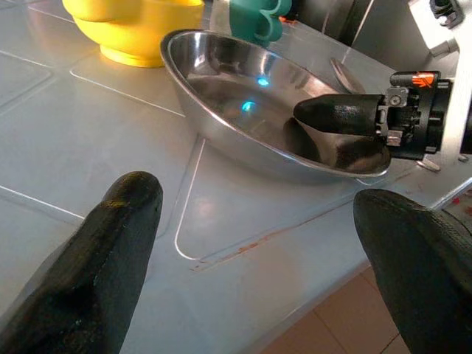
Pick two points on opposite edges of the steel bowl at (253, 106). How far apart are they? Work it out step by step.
Physical span ≈ 13.6 cm
Edge pixels: (164, 61), (385, 172)
Span in the image = √((385 - 164)² + (172 - 61)²) = 247 px
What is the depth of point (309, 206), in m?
0.166
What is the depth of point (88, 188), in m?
0.135
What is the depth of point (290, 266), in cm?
13.3
